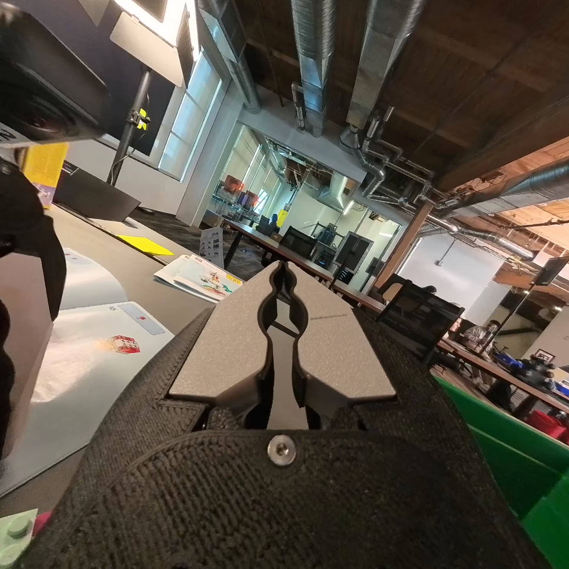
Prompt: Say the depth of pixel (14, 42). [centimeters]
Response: 8.4cm

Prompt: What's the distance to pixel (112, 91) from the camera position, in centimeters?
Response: 157.5cm

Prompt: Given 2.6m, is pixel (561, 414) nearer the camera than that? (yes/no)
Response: No

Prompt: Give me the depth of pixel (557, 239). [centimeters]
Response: 439.4cm

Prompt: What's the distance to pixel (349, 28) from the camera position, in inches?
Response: 108.9in

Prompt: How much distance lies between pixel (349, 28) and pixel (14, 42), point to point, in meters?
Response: 4.025m

